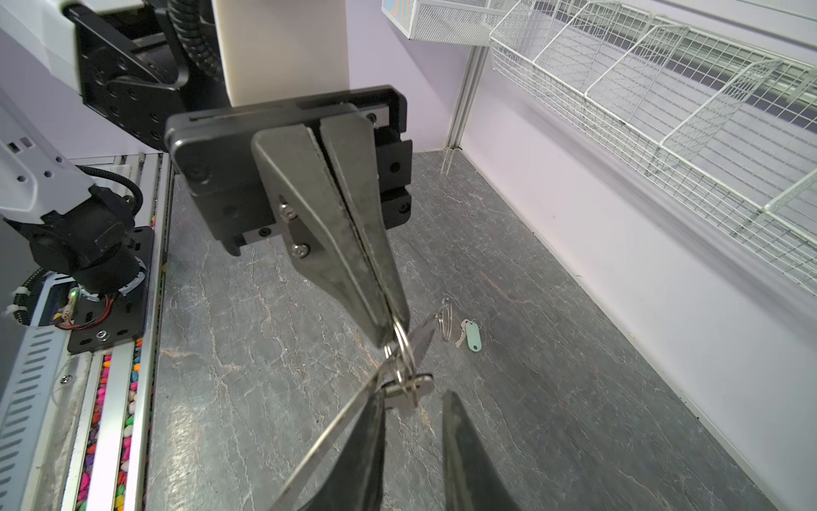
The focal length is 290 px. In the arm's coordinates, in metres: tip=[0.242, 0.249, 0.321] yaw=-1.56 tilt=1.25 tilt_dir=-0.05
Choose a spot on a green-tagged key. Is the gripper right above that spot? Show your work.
Green-tagged key: pixel (471, 334)
Where the gripper would land: (359, 508)
Gap right in the picture: about 0.156 m
Gap up in the picture: about 0.207 m
Picture right, in the arm's axes = (cos(yaw), sin(yaw)) = (cos(-1.56), sin(-1.56)) = (0.011, -1.000)
Picture up, in the arm's axes = (-sin(yaw), cos(yaw)) = (1.000, 0.011)
Move = gap right * picture right + gap up * picture up = 0.156 * (0.011, -1.000) + 0.207 * (1.000, 0.011) = (0.209, -0.154) m
Target = tip + move = (0.242, 0.249) + (0.209, -0.154) = (0.451, 0.095) m
Distance to move = sqrt(0.209^2 + (-0.154)^2) = 0.260 m
Lined up (within 0.02 m)? 0.260 >= 0.02, so no
